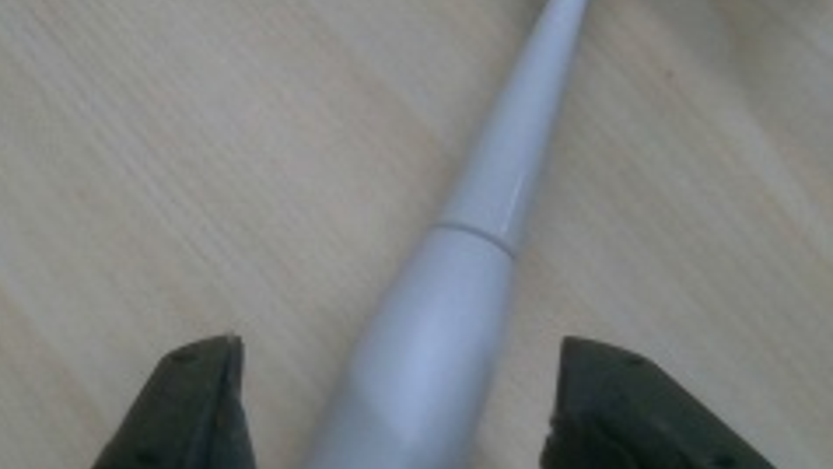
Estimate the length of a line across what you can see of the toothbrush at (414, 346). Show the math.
Actual span ≈ 2.3 cm
Endpoints: (367, 328), (491, 376)
Span in pixels = sqrt((491 - 367)^2 + (376 - 328)^2) = 133 px
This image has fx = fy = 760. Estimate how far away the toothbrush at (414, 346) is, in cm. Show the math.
Distance = focal length * actual span / span in pixels = 760 * 2.3 / 133 = 13.1 cm
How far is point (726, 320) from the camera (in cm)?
14.3
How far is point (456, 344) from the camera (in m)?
0.13
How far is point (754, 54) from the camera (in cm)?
15.4
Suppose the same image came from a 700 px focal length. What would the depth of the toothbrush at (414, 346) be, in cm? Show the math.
Distance = focal length * actual span / span in pixels = 700 * 2.3 / 133 = 12.1 cm
